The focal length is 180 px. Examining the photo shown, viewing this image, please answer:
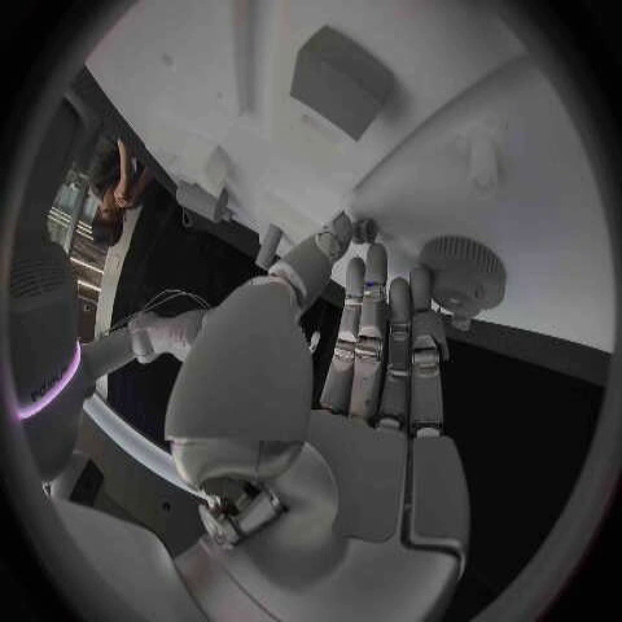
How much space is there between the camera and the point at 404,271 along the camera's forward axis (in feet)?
0.491

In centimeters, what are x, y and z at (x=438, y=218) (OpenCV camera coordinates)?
(6.8, -4.1, 7.6)

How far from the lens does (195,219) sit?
443 millimetres

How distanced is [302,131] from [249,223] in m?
0.219

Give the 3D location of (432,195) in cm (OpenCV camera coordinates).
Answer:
(5.8, -4.6, 6.7)

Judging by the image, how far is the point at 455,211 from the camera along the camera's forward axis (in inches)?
2.56

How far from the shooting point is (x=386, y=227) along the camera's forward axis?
0.364ft

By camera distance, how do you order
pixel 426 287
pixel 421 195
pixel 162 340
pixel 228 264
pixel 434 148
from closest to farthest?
1. pixel 434 148
2. pixel 421 195
3. pixel 426 287
4. pixel 162 340
5. pixel 228 264

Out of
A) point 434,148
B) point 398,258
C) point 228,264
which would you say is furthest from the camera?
point 228,264

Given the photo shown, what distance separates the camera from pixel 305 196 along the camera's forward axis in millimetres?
125

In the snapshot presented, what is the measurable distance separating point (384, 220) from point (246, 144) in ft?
0.335

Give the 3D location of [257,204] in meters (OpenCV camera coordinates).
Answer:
(-0.062, -0.098, 0.177)

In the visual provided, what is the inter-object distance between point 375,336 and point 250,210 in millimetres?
193

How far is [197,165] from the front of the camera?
0.100 metres

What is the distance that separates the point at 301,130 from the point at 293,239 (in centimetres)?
12.2

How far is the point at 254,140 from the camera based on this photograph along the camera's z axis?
88 millimetres

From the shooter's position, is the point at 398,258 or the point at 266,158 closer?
the point at 266,158

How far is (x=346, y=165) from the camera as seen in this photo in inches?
2.77

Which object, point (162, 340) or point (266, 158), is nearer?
point (266, 158)

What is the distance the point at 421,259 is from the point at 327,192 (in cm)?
7.5

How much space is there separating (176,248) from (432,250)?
1.396 meters

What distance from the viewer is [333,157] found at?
0.229ft

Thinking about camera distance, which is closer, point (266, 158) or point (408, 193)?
point (408, 193)
